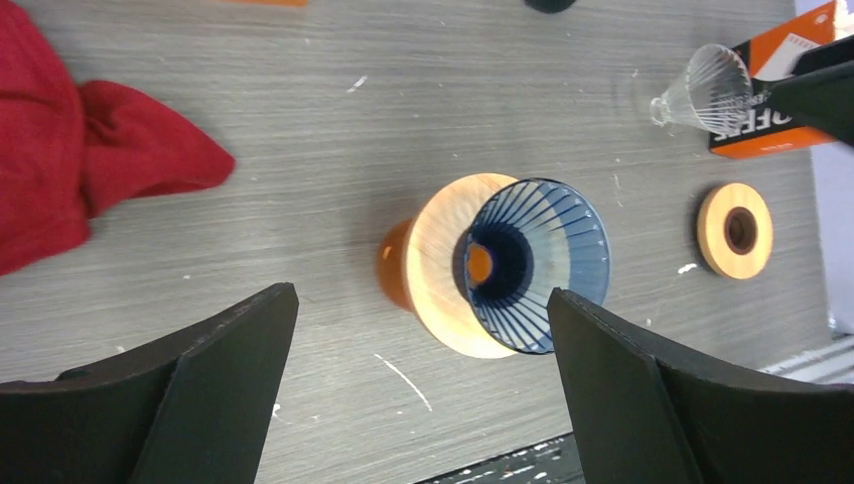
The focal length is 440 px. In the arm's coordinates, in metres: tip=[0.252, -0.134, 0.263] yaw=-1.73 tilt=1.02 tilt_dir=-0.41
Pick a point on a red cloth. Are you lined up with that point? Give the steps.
Red cloth: at (99, 146)
Going straight down, the gripper lands at: (318, 291)
Error right in the picture: about -0.153 m
Error up in the picture: about 0.097 m
Picture right, in the arm's axes = (cos(yaw), sin(yaw)) = (cos(-1.73), sin(-1.73)) = (-0.159, -0.987)
Picture up, in the arm's axes = (-sin(yaw), cos(yaw)) = (0.987, -0.159)
Move = error right * picture right + error up * picture up = -0.153 * (-0.159, -0.987) + 0.097 * (0.987, -0.159) = (0.120, 0.136) m
Goal = tip + move = (0.252, -0.134) + (0.120, 0.136) = (0.372, 0.002) m
Length of the move = sqrt(0.120^2 + 0.136^2) = 0.181 m
Lined up (within 0.02 m)? 0.181 >= 0.02, so no
